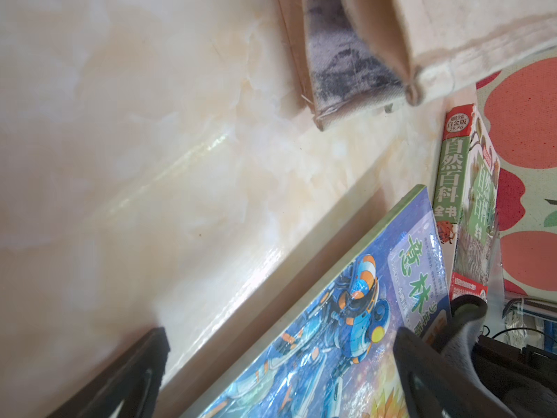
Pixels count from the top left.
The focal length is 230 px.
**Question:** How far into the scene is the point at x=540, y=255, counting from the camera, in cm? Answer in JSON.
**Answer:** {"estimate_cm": 53.2}

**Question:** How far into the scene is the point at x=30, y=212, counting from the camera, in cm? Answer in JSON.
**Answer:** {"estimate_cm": 7.3}

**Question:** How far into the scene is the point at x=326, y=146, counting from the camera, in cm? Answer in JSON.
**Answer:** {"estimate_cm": 15.6}

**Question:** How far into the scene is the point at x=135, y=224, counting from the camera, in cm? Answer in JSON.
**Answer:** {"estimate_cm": 9.1}

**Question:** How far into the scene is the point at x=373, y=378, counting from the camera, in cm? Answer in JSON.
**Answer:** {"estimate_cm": 16.7}

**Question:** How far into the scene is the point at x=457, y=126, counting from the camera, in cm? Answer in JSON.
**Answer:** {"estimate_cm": 28.4}

